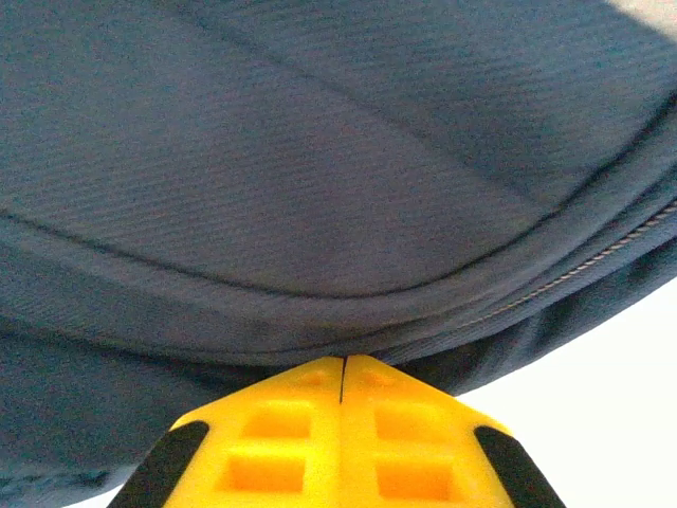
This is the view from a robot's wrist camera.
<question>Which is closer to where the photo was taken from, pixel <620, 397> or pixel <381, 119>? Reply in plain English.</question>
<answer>That would be pixel <381, 119>.</answer>
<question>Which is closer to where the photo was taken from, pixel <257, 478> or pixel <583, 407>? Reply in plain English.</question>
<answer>That would be pixel <257, 478>.</answer>
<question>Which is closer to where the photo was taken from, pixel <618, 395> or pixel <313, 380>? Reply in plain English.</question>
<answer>That would be pixel <313, 380>.</answer>
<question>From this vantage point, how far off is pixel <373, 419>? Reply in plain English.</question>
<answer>Roughly 68mm.</answer>
